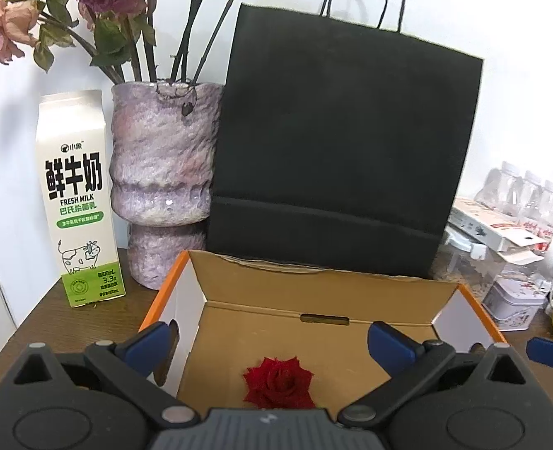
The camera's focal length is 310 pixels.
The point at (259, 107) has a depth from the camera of 0.280 meters.
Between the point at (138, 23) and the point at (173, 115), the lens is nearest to the point at (138, 23).
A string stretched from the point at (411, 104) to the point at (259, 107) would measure 0.147 meters.
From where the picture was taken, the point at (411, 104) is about 0.265 meters away.
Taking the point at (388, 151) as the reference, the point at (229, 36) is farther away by 0.052 meters.
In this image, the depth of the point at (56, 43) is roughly 0.196 meters.
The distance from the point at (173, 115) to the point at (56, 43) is 0.146 meters.
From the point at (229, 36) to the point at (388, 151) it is 0.243 meters.
